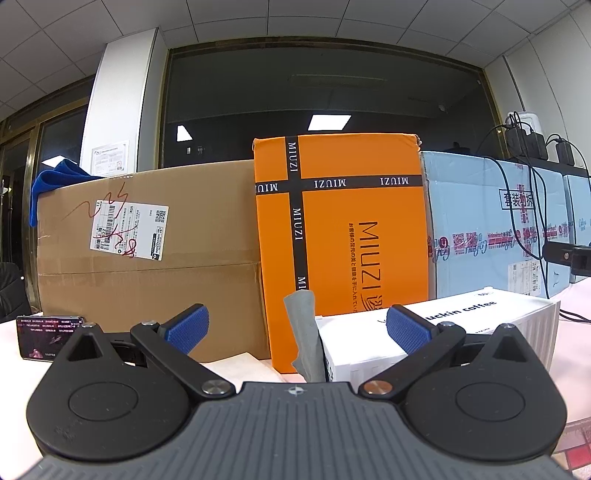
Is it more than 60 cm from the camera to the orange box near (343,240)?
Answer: No
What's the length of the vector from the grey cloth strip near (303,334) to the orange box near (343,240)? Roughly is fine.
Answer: 13 cm
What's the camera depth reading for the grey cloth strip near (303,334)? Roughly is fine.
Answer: 22 cm
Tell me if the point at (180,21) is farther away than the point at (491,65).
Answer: No
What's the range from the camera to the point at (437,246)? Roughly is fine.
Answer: 35 cm
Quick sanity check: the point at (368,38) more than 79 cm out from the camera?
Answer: Yes
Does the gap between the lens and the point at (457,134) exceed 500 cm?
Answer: No
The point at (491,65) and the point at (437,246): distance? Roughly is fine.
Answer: 325 cm
